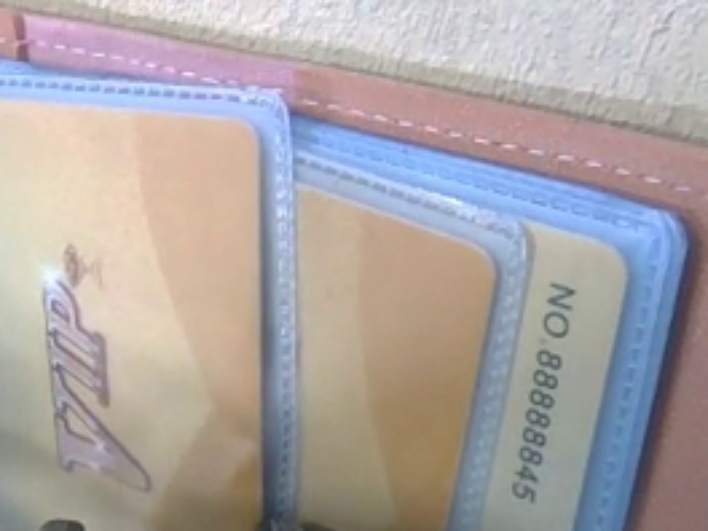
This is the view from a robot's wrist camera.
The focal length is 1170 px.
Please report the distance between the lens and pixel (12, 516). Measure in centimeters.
~16.9 centimeters
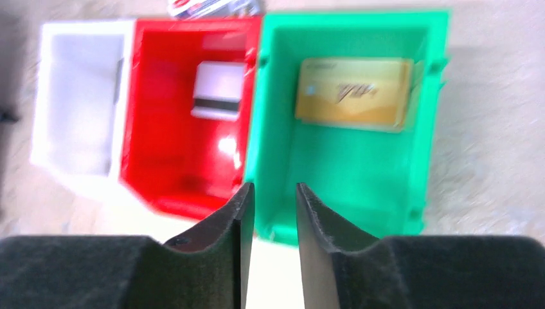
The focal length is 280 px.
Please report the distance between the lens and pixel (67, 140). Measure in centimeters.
~30.0 centimeters
